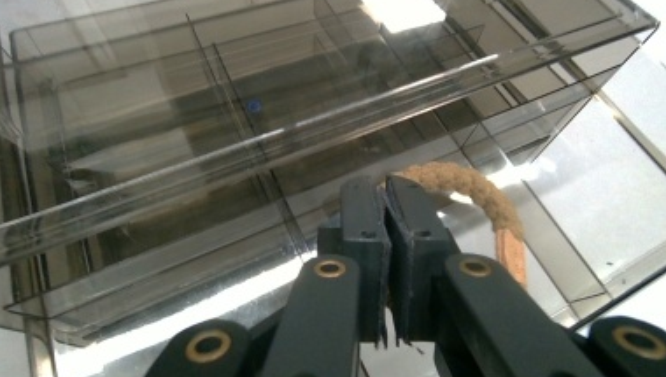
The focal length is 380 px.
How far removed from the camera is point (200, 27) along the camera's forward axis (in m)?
0.24

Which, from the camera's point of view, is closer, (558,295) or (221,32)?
(558,295)

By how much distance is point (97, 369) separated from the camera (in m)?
0.17

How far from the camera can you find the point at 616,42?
15.2cm

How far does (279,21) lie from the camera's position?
0.25 m

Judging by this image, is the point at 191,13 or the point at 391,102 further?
the point at 191,13

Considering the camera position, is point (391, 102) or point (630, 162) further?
point (630, 162)

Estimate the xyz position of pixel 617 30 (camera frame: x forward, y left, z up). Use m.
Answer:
(0.139, -0.106, 0.059)

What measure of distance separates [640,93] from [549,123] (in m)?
0.14

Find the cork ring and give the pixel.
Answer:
(482, 206)

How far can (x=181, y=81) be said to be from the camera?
0.23m

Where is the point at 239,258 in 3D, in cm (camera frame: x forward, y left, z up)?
(19.2, 4.7, -3.5)

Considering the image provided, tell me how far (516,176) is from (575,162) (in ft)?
0.14

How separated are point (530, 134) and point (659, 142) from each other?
0.13m

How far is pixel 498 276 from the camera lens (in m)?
0.07

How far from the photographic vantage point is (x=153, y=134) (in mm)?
218

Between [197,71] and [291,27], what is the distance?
0.219 feet

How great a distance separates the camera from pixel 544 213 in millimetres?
217
